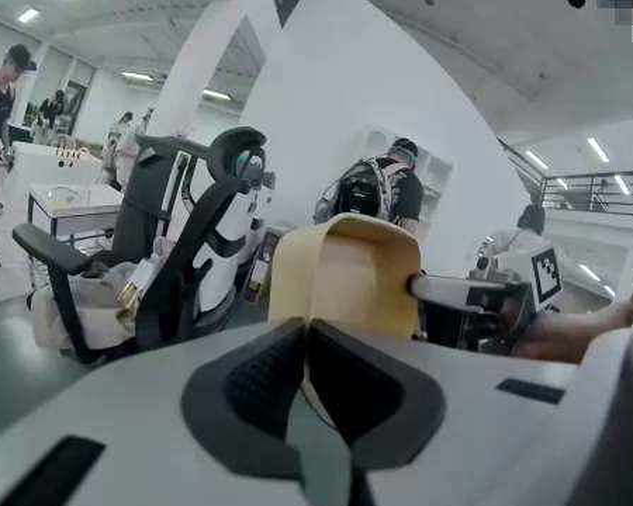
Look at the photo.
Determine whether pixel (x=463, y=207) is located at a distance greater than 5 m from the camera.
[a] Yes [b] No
b
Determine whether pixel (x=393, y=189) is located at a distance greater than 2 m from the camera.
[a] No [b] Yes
a
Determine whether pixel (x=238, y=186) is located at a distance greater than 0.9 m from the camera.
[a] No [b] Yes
a
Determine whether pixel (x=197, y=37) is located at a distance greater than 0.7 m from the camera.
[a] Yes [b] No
a
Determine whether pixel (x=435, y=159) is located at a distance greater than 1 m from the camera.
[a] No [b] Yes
b
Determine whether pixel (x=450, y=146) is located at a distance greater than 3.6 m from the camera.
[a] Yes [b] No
b
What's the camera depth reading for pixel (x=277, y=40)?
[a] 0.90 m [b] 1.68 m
b
